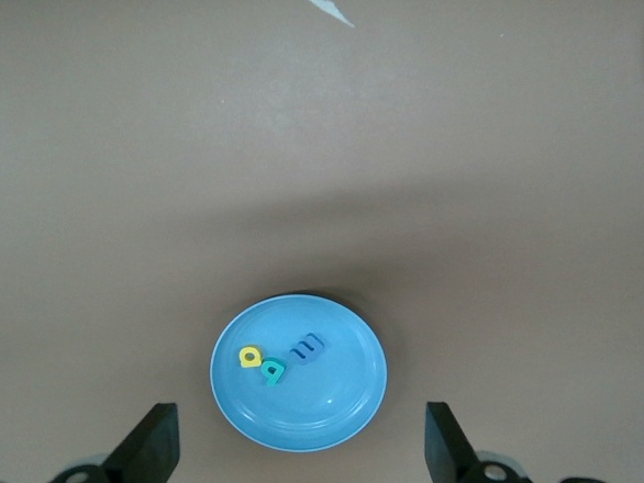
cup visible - 0
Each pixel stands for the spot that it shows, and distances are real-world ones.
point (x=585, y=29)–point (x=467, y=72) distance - 12.0 cm
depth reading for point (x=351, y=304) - 48.1 cm
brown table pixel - (x=141, y=181)
